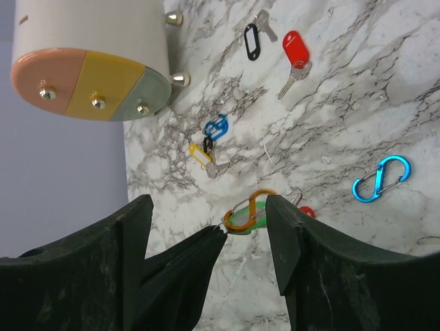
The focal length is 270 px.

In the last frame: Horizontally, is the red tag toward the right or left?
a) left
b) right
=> b)
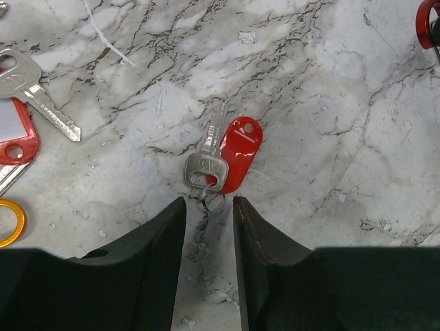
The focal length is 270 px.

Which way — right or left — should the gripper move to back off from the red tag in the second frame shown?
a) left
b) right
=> b)
